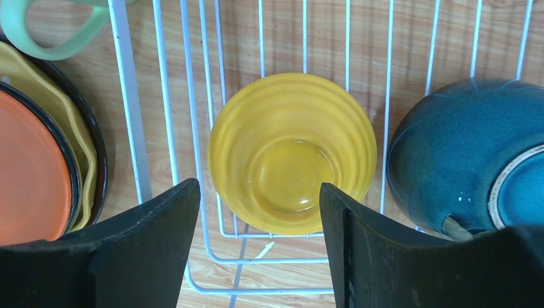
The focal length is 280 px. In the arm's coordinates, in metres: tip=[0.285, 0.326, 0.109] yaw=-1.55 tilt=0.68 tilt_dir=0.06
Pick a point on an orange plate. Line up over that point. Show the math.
Orange plate: at (34, 176)
Where the gripper would land: (260, 176)
Offset right in the picture: about -0.174 m
Offset up in the picture: about -0.010 m
Picture right, in the arm's axes = (cos(yaw), sin(yaw)) = (cos(-1.55), sin(-1.55)) = (0.021, -1.000)
Picture up, in the arm's axes = (-sin(yaw), cos(yaw)) = (1.000, 0.021)
Move = offset right * picture right + offset up * picture up = -0.174 * (0.021, -1.000) + (-0.010) * (1.000, 0.021) = (-0.014, 0.174) m
Goal = tip + move = (0.285, 0.326) + (-0.014, 0.174) = (0.271, 0.500) m
Length of the move = sqrt((-0.014)^2 + 0.174^2) = 0.175 m
Lined up to begin with (within 0.02 m)? 0.175 >= 0.02, so no
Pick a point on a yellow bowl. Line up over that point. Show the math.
Yellow bowl: at (293, 139)
Where the gripper would land: (260, 176)
Offset right in the picture: about 0.020 m
Offset up in the picture: about 0.022 m
Picture right, in the arm's axes = (cos(yaw), sin(yaw)) = (cos(-1.55), sin(-1.55)) = (0.021, -1.000)
Picture up, in the arm's axes = (-sin(yaw), cos(yaw)) = (1.000, 0.021)
Move = offset right * picture right + offset up * picture up = 0.020 * (0.021, -1.000) + 0.022 * (1.000, 0.021) = (0.022, -0.020) m
Goal = tip + move = (0.285, 0.326) + (0.022, -0.020) = (0.307, 0.306) m
Length of the move = sqrt(0.022^2 + (-0.020)^2) = 0.030 m
Lined up to begin with (within 0.02 m)? 0.030 >= 0.02, so no
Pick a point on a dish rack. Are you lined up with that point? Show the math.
Dish rack: at (136, 139)
Where the gripper would land: (260, 176)
Offset right in the picture: about -0.051 m
Offset up in the picture: about 0.029 m
Picture right, in the arm's axes = (cos(yaw), sin(yaw)) = (cos(-1.55), sin(-1.55)) = (0.021, -1.000)
Picture up, in the arm's axes = (-sin(yaw), cos(yaw)) = (1.000, 0.021)
Move = offset right * picture right + offset up * picture up = -0.051 * (0.021, -1.000) + 0.029 * (1.000, 0.021) = (0.028, 0.052) m
Goal = tip + move = (0.285, 0.326) + (0.028, 0.052) = (0.313, 0.378) m
Length of the move = sqrt(0.028^2 + 0.052^2) = 0.059 m
Lined up (within 0.02 m)? 0.059 >= 0.02, so no
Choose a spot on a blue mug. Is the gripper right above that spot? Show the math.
Blue mug: at (465, 155)
Where the gripper would land: (260, 176)
Offset right in the picture: about 0.118 m
Offset up in the picture: about 0.014 m
Picture right, in the arm's axes = (cos(yaw), sin(yaw)) = (cos(-1.55), sin(-1.55)) = (0.021, -1.000)
Picture up, in the arm's axes = (-sin(yaw), cos(yaw)) = (1.000, 0.021)
Move = offset right * picture right + offset up * picture up = 0.118 * (0.021, -1.000) + 0.014 * (1.000, 0.021) = (0.016, -0.118) m
Goal = tip + move = (0.285, 0.326) + (0.016, -0.118) = (0.301, 0.208) m
Length of the move = sqrt(0.016^2 + (-0.118)^2) = 0.119 m
Lined up (within 0.02 m)? 0.119 >= 0.02, so no
